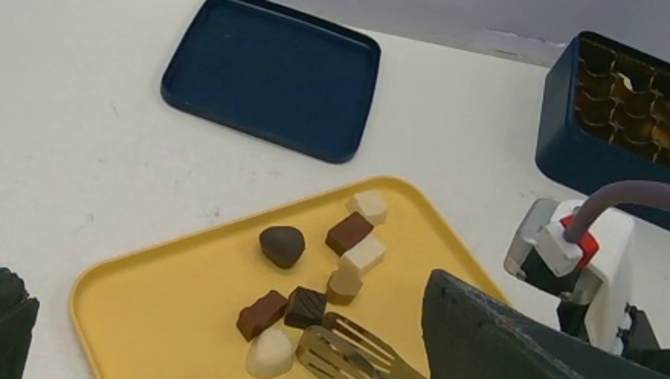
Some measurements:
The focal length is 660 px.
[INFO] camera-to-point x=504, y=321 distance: 11.0 cm.
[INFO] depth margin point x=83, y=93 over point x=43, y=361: 15.2 cm.
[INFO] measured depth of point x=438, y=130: 65.5 cm.
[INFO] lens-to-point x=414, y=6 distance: 74.6 cm.
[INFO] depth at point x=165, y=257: 46.7 cm.
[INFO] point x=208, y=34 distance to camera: 64.1 cm.
